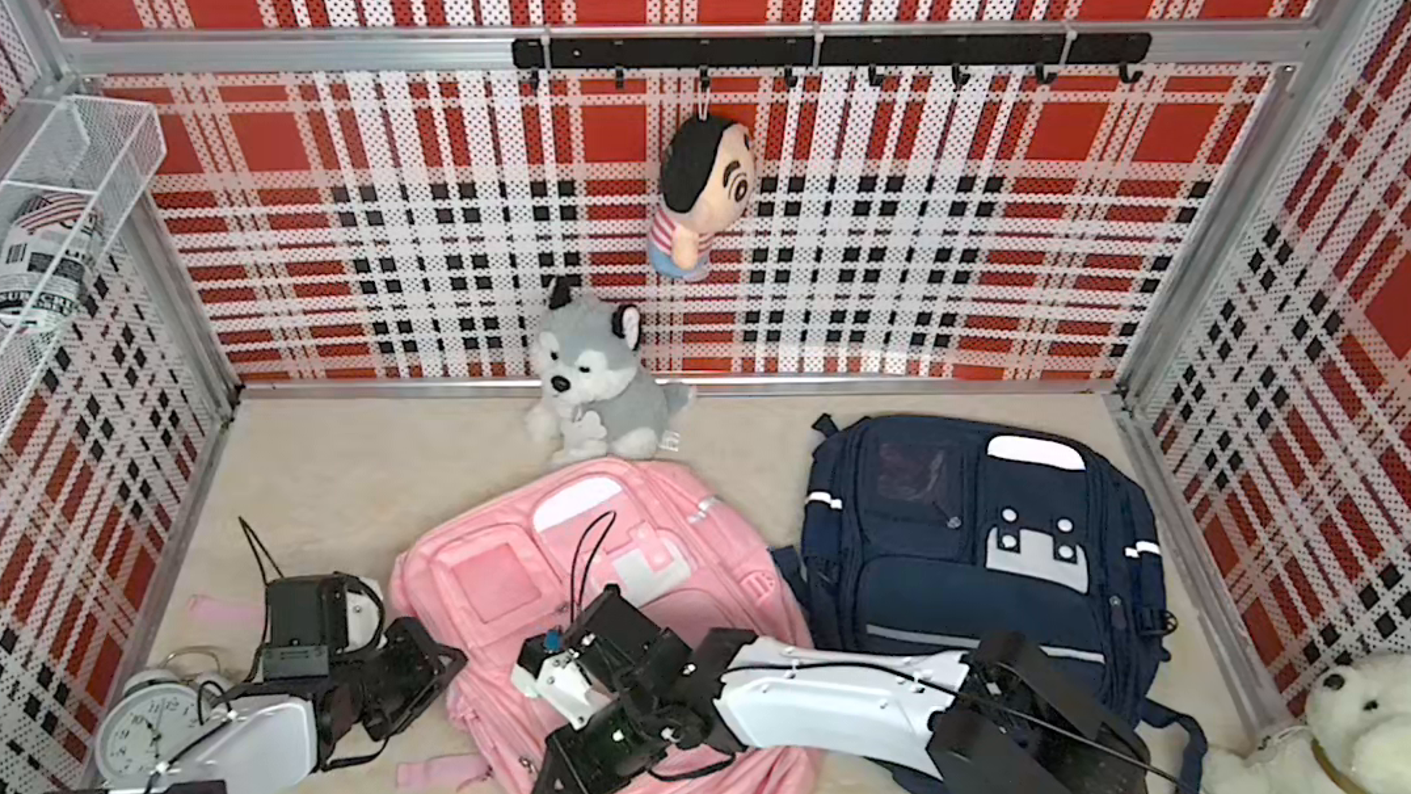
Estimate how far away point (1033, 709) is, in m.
0.556
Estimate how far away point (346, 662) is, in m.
0.794
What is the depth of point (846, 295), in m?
1.206
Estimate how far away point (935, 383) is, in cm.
128.7
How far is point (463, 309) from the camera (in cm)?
121.2
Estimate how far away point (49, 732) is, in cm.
91.4
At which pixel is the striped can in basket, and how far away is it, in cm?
(43, 265), 75.0 cm
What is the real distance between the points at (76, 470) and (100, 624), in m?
0.165
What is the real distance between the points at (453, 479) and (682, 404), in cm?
29.1
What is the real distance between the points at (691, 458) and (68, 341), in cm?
67.7
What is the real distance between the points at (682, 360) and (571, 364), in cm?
29.5
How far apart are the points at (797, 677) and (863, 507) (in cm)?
46.1
